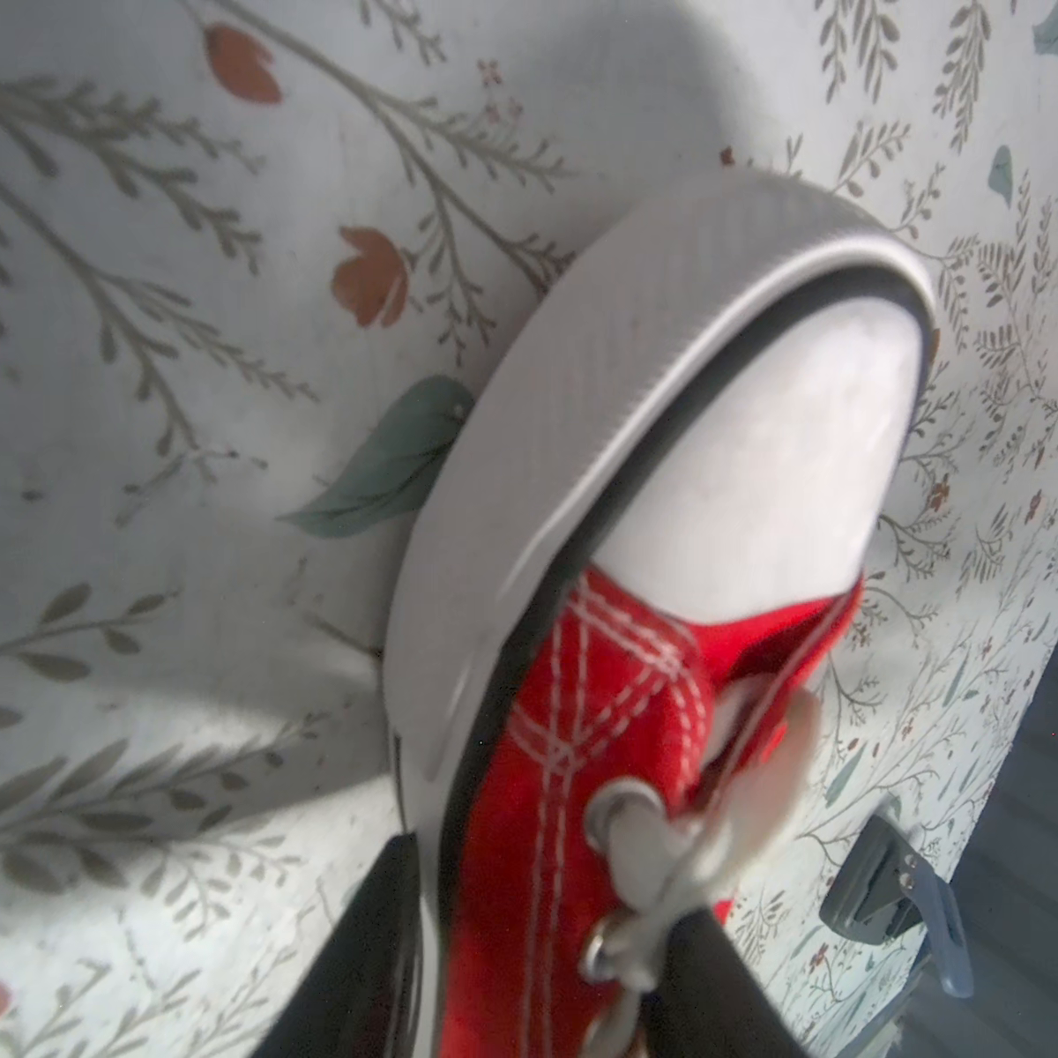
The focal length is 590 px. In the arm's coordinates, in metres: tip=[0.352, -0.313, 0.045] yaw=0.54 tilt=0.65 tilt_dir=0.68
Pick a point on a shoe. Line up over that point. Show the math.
Shoe: pixel (625, 597)
Spot straight below the gripper: (522, 865)
Offset right in the image: about 0.009 m
Offset up in the image: about 0.047 m
Image right, in the arm's axes = (cos(yaw), sin(yaw)) = (cos(0.54), sin(0.54)) = (0.858, 0.514)
Image up, in the arm's axes = (-sin(yaw), cos(yaw)) = (-0.514, 0.858)
Move = offset right * image right + offset up * image up = 0.009 * (0.858, 0.514) + 0.047 * (-0.514, 0.858) = (-0.016, 0.045) m
Target = tip + move = (0.352, -0.313) + (-0.016, 0.045) = (0.336, -0.268) m
Length of the move = sqrt((-0.016)^2 + 0.045^2) = 0.048 m
Lined up before moving (within 0.02 m)? 0.048 >= 0.02, so no
